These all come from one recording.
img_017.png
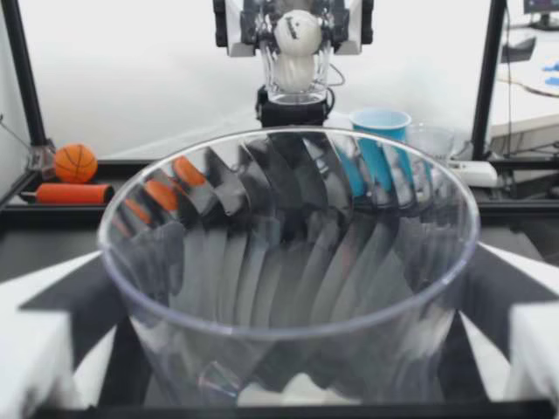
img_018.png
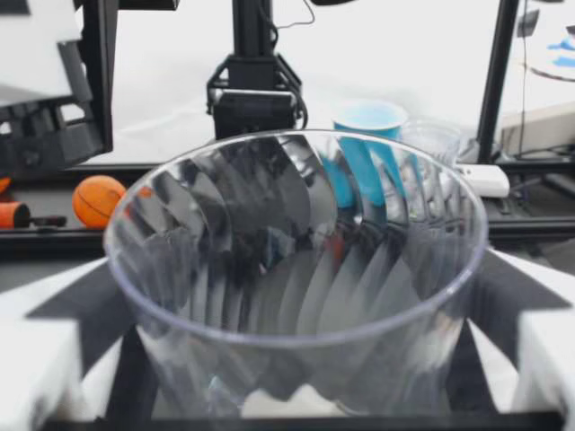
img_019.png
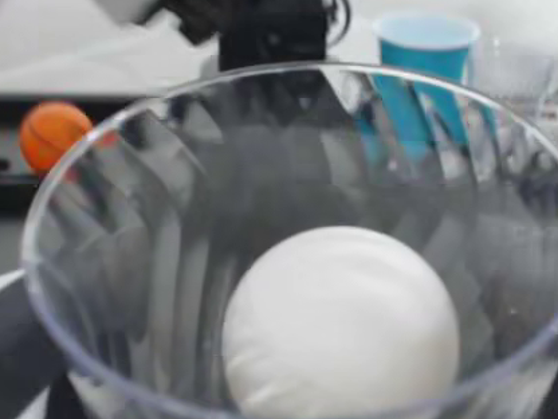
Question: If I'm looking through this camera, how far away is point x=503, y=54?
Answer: 29.6 inches, roughly.

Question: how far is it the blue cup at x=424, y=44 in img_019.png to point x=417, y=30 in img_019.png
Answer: My estimate is 1.7 inches.

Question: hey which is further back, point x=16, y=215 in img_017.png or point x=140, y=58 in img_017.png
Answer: Point x=140, y=58 in img_017.png is deeper.

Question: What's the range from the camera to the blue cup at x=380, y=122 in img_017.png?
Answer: 33.6 inches.

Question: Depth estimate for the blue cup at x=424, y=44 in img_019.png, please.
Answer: It's roughly 28.3 inches from the lens.

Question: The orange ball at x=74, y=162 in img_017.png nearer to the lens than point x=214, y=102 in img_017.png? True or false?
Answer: true

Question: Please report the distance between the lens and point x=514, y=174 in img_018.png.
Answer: Its depth is about 31.3 inches.

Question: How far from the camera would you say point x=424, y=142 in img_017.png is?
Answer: Somewhere near 32.9 inches.

